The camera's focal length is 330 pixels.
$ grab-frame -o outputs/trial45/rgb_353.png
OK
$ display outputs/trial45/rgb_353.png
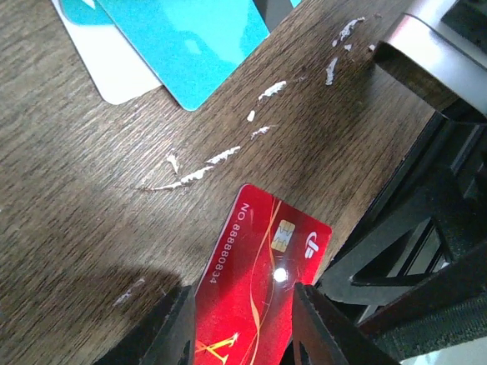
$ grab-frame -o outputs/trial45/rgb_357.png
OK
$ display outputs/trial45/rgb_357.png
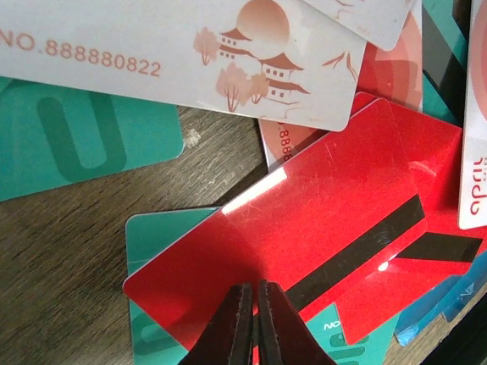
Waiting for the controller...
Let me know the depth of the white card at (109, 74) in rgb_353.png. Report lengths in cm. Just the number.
7.2
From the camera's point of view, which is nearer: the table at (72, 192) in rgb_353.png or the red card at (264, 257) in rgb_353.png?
table
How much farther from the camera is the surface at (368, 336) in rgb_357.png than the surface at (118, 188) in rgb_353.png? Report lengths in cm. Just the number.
4.9
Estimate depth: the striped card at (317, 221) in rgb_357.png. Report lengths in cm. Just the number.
9.6
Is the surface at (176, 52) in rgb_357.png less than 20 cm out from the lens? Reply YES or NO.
YES
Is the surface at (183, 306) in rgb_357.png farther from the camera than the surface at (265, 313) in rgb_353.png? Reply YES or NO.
NO
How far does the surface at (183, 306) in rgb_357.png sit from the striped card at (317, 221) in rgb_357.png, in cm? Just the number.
4.4
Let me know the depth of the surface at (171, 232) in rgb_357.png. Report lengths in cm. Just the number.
8.2
